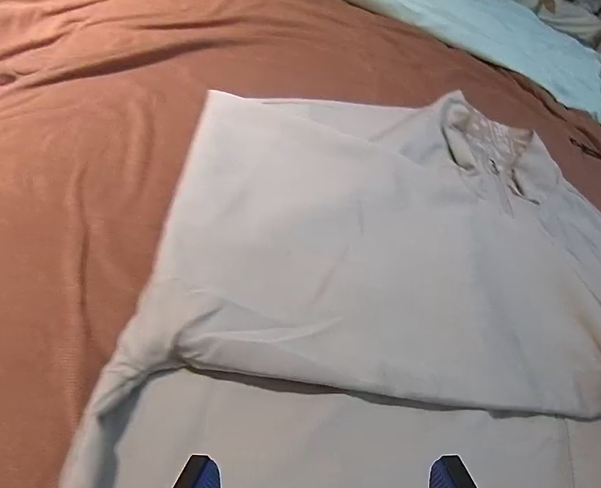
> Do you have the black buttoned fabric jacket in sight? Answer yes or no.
No.
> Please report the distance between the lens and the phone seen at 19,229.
Not in view.
